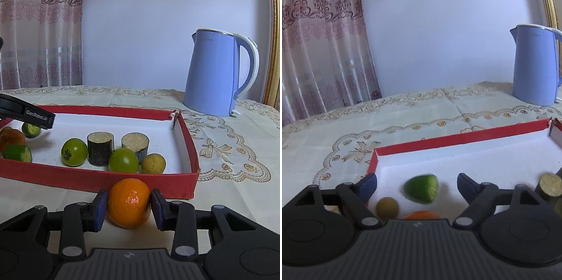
From where the picture was taken, the orange seen at (11,138) is about two hundred twenty-nine millimetres away.
From the blue kettle seen at (215,72) to the surface at (61,129) it is three hundred eighty-nine millimetres.
The blue kettle seen at (215,72) lies at roughly four hundred forty-eight millimetres from the camera.
The Euclidean distance from the orange seen at (11,138) to the small yellow fruit seen at (153,163) measures one hundred ninety-nine millimetres.
In this photo, of the small yellow fruit seen at (153,163) and the surface at (48,85), the more distant one is the surface at (48,85).
